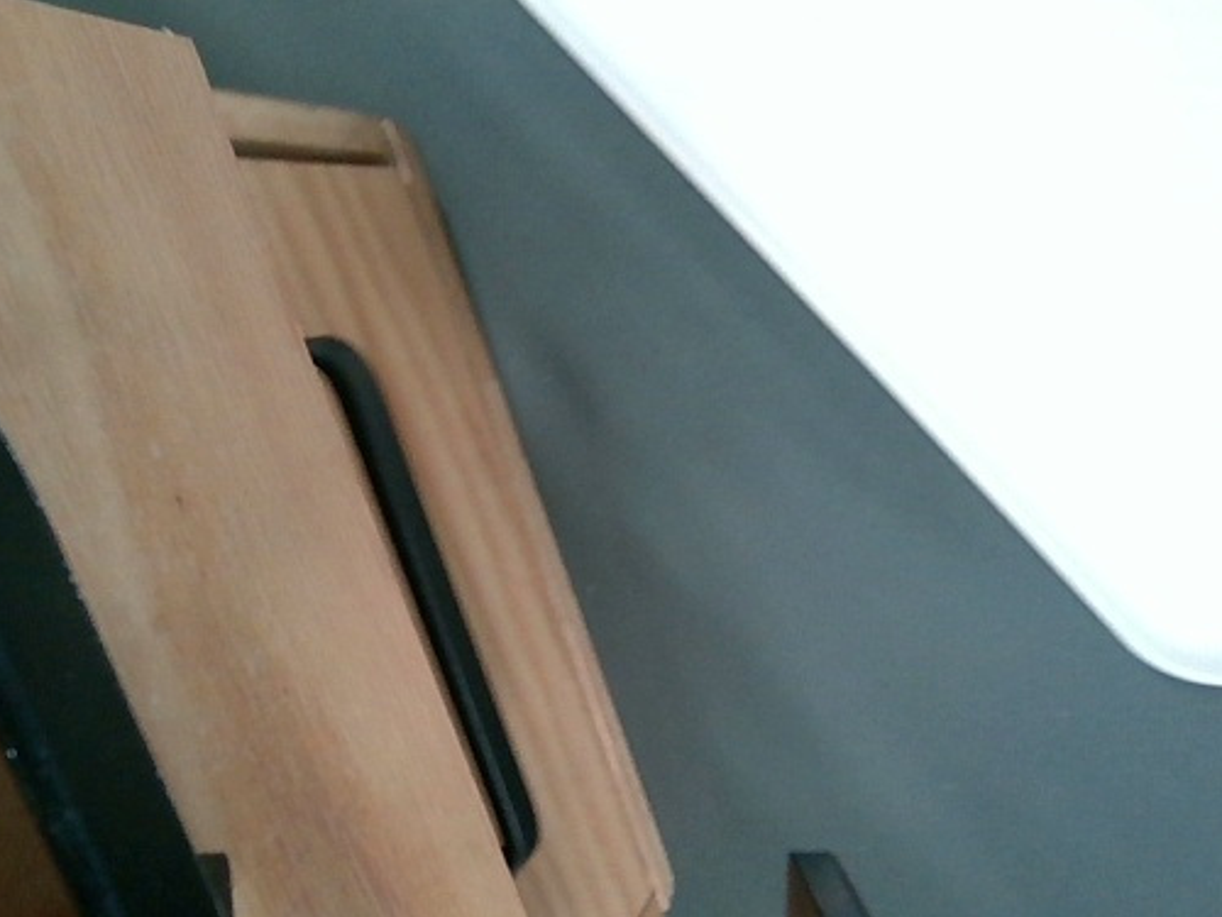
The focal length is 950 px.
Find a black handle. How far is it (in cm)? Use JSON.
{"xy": [343, 368], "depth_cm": 25.2}
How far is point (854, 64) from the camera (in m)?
0.29
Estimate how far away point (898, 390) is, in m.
0.32
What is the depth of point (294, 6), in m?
0.37
